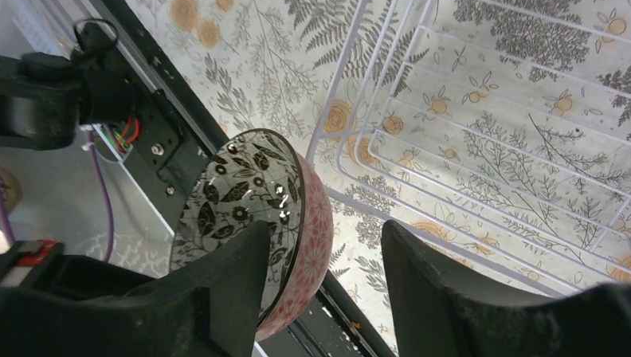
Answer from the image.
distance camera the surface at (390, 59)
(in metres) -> about 0.309 metres
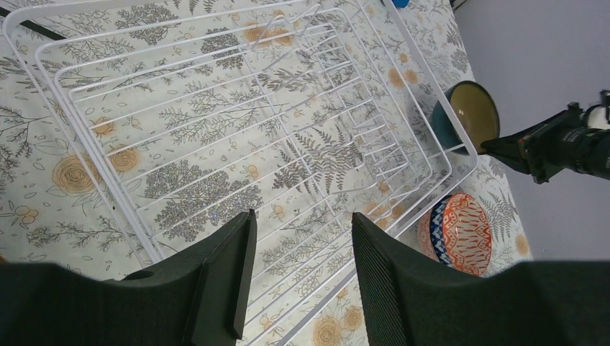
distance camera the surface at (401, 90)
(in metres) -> about 0.554 metres
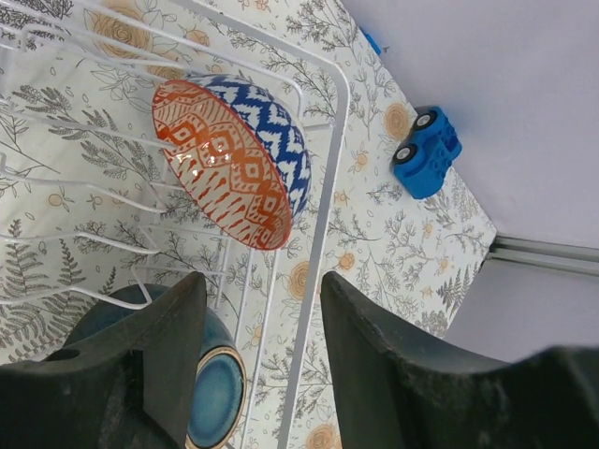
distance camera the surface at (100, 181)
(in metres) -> about 0.279 metres
